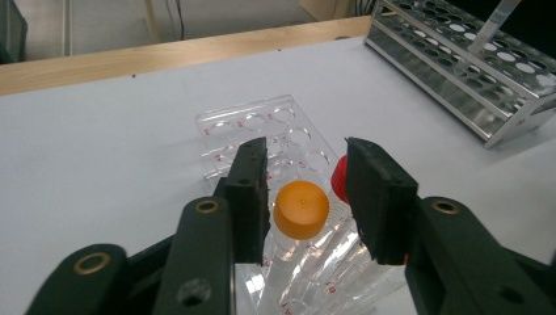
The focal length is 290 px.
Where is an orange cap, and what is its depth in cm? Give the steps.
Location: (300, 209)
Opposite edges: (295, 239), (307, 181)
Span in pixels = √((307 - 295)² + (239 - 181)²) = 59 px
Real span ≈ 2.2 cm
Depth = focal length · real span / span in pixels = 290 · 2.2 / 59 = 10.8 cm
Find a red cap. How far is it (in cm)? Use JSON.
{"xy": [338, 180], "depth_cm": 10.0}
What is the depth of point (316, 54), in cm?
41.7
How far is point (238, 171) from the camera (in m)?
0.084
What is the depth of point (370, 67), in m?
0.410
